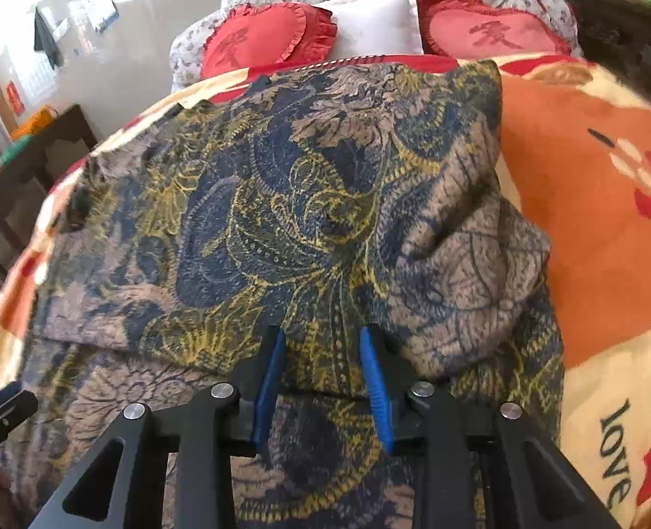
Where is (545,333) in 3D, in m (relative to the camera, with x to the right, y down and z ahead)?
(0.087, 0.027, 0.091)

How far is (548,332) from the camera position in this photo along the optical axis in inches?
3.59

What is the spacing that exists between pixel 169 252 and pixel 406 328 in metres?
0.152

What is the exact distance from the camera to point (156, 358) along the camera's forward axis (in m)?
0.133

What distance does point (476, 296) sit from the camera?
93mm

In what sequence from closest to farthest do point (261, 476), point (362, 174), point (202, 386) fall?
1. point (261, 476)
2. point (202, 386)
3. point (362, 174)

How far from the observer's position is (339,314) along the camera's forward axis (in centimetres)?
12.1

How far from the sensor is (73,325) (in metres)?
0.167

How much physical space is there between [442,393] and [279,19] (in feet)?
2.400

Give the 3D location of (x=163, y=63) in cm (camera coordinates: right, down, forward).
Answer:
(-75.1, -92.4, 99.2)

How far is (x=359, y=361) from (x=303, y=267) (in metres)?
0.050

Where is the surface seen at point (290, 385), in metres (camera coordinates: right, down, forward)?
(-0.014, 0.048, 0.110)

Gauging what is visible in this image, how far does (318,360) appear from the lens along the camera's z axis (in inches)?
4.45

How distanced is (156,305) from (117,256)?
0.076 metres

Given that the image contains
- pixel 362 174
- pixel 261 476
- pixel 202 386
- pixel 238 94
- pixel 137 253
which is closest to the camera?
pixel 261 476

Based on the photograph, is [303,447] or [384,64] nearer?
[303,447]

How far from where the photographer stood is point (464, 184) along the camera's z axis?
98mm

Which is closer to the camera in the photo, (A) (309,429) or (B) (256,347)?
(A) (309,429)

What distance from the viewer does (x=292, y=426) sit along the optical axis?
0.101m

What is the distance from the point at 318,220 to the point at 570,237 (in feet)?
0.453

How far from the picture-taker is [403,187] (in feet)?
0.377

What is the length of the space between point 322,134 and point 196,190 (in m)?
0.093

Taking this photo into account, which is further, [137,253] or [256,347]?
[137,253]
